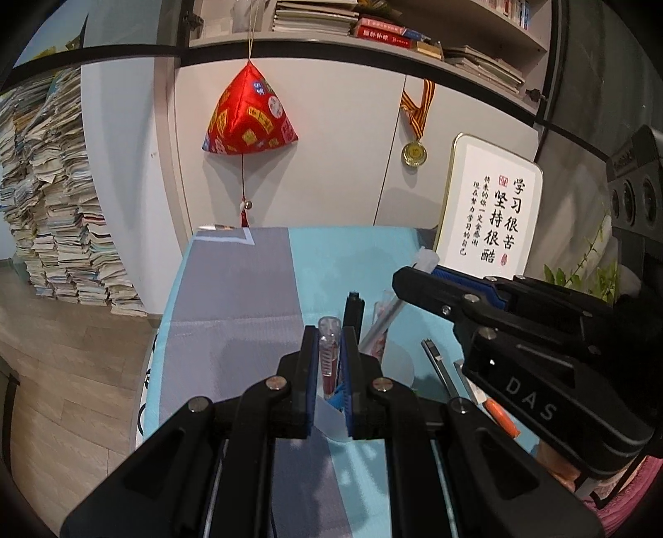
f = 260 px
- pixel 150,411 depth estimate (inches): 7.0
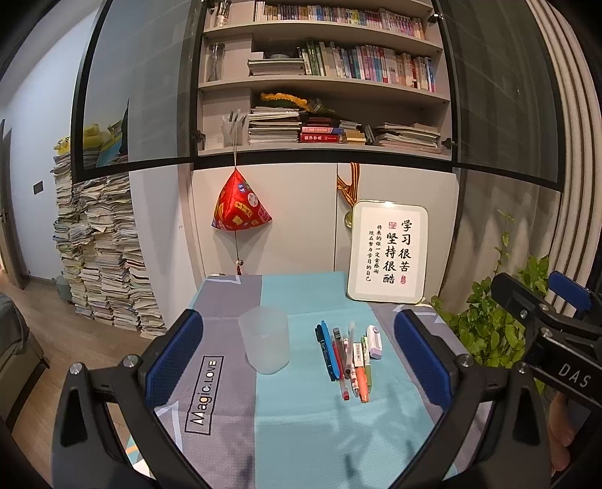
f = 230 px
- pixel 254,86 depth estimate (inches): 27.8
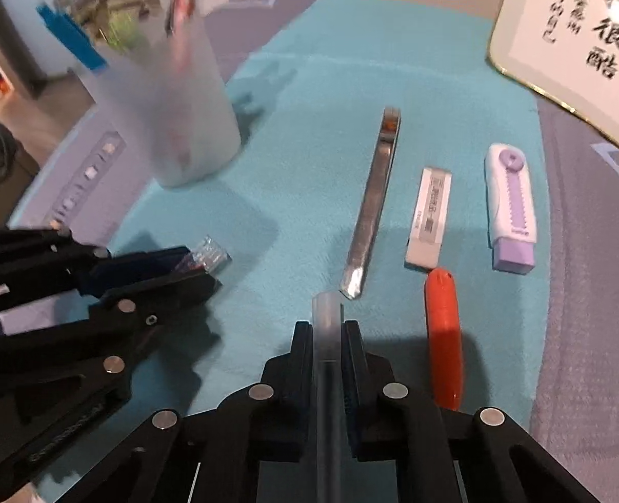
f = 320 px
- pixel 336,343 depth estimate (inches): 5.0
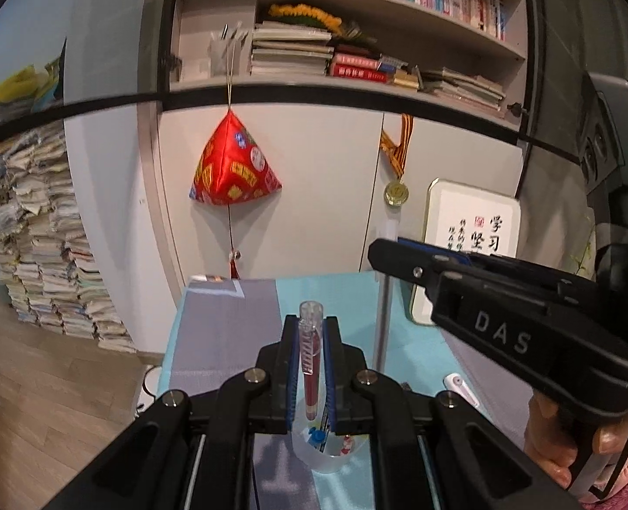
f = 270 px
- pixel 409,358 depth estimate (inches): 14.1
